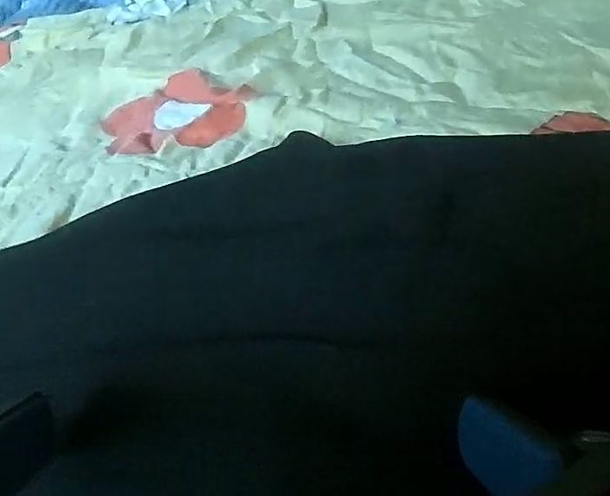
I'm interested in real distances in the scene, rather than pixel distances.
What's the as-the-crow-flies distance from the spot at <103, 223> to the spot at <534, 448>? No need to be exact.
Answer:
17 centimetres
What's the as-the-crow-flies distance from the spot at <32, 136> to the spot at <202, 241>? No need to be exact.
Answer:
20 centimetres
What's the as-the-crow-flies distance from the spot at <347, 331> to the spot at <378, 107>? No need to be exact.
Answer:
16 centimetres
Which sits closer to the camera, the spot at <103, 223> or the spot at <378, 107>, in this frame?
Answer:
the spot at <103, 223>
